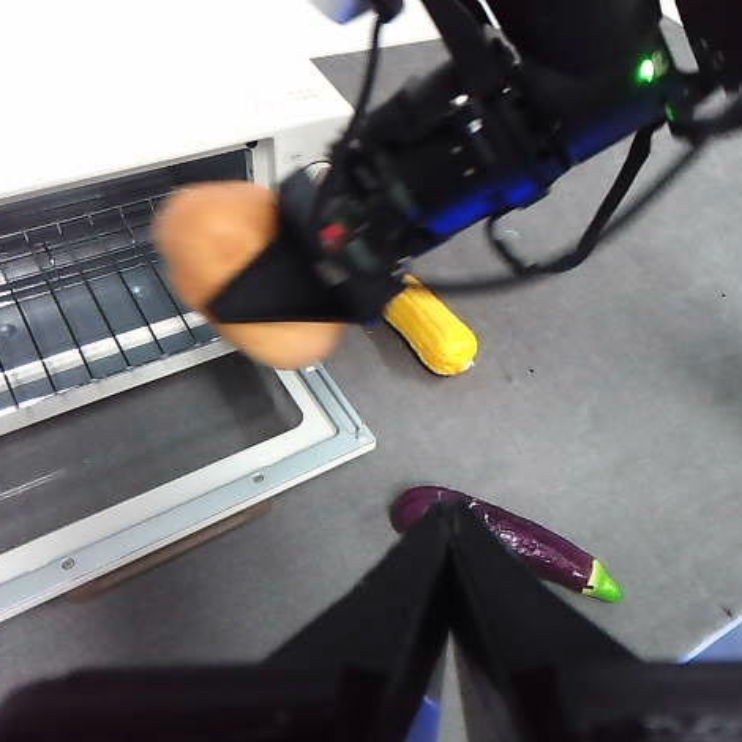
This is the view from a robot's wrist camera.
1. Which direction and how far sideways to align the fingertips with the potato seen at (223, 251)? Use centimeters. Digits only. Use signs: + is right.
-10.3
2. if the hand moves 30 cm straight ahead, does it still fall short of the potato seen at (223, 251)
no
